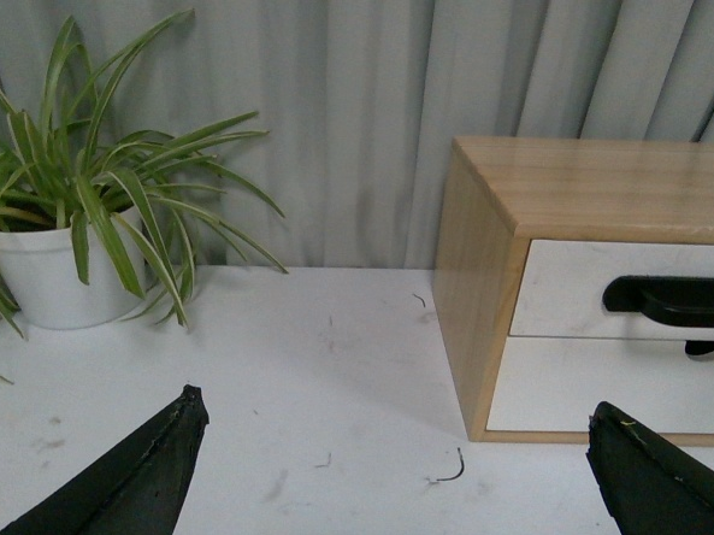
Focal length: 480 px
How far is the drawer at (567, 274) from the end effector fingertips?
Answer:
27.7 centimeters
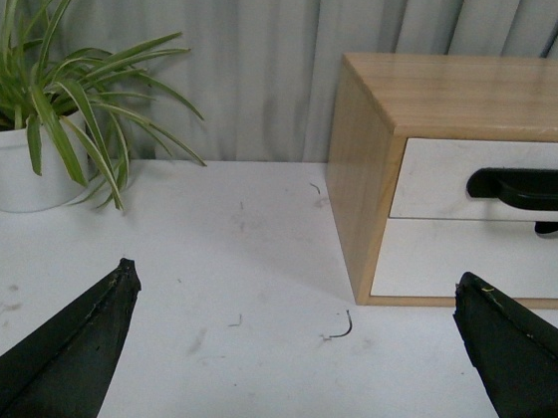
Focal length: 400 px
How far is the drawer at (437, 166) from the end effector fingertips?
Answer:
27.7 centimeters
